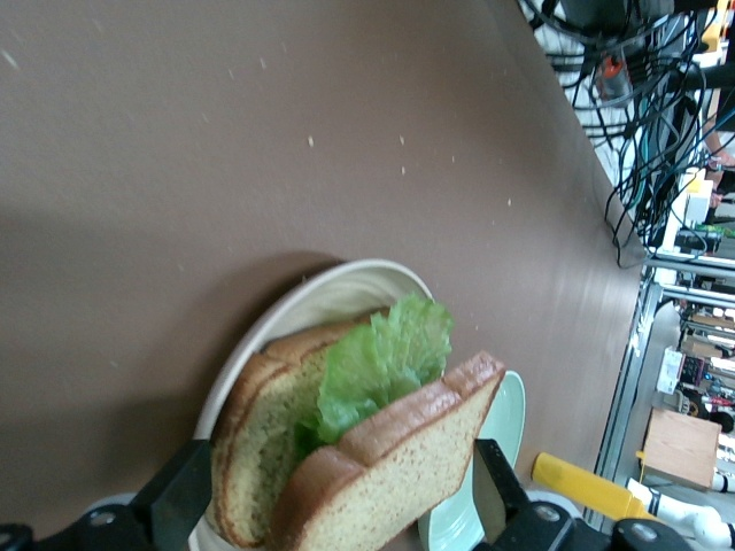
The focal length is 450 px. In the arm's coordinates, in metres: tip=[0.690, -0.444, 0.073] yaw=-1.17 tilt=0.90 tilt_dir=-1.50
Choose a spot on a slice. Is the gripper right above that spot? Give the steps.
Slice: pixel (361, 488)
Where the gripper would land: (258, 399)
Error right in the picture ≈ 0.004 m
Error up in the picture ≈ -0.020 m
Picture right, in the arm's axes = (cos(yaw), sin(yaw)) = (cos(-1.17), sin(-1.17)) = (0.390, -0.921)
Picture up, in the arm's axes = (-sin(yaw), cos(yaw)) = (0.921, 0.390)
Move = error right · picture right + error up · picture up = 0.004 · (0.390, -0.921) + (-0.020) · (0.921, 0.390) = (-0.017, -0.011) m
Target = tip + move = (0.690, -0.444) + (-0.017, -0.011) = (0.673, -0.455) m
Length of the move = √((-0.017)² + (-0.011)²) = 0.02025 m
Lined up (within 0.02 m)? 0.02025 ≥ 0.02, so no
